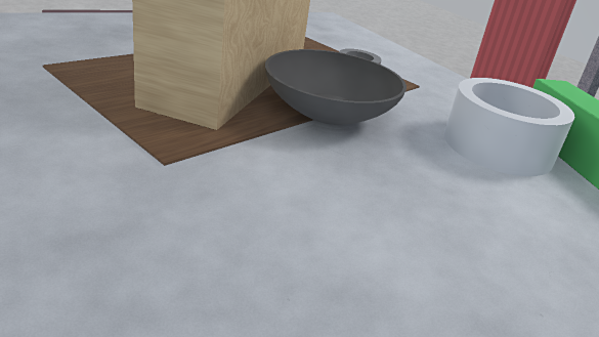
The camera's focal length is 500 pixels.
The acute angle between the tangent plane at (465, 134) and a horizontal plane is 90 degrees.
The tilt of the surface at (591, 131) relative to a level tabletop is 90 degrees.
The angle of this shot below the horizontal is 31 degrees.
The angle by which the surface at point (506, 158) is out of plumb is 0 degrees.
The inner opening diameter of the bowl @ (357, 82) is 120 millimeters.
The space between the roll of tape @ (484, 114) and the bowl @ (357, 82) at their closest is 45 millimeters.
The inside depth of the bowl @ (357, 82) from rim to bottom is 33 millimeters.
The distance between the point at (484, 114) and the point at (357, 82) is 134 millimeters.
